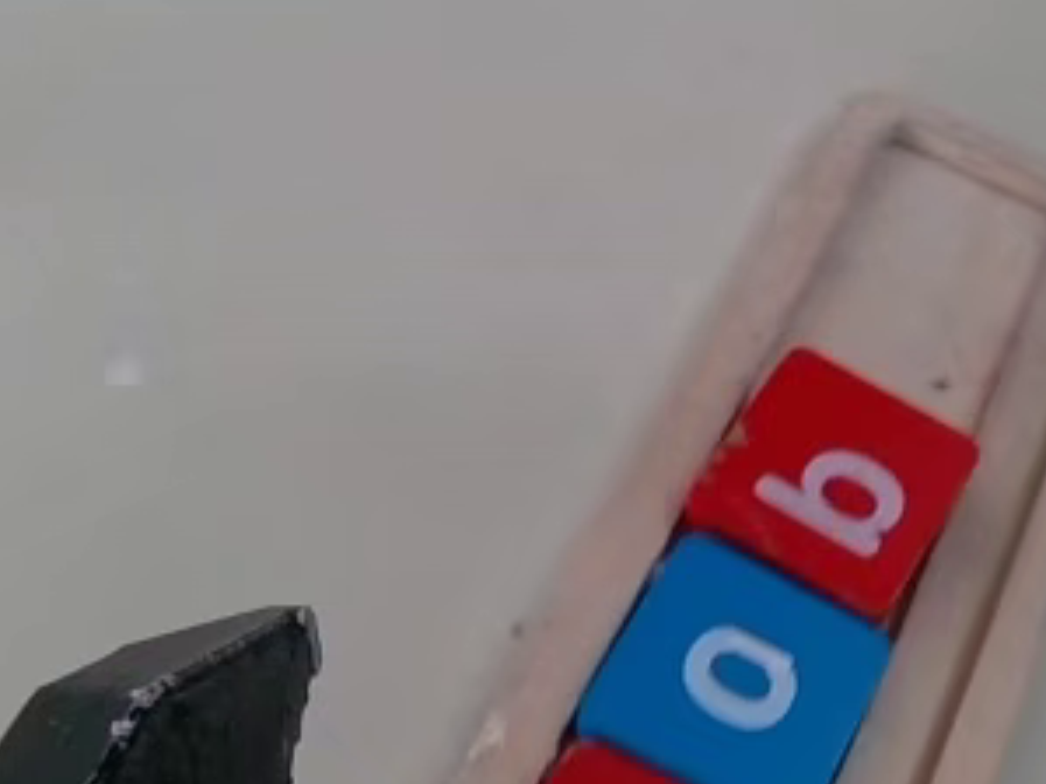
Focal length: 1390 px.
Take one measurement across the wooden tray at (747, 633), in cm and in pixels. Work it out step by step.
Physical span ~ 6.2 cm
Edge pixels: (571, 551), (1002, 753)
Span in the image = sqrt((1002 - 571)**2 + (753 - 551)**2) = 476 px
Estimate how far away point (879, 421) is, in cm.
19.1
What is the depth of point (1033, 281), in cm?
21.8
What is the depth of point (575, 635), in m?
0.17
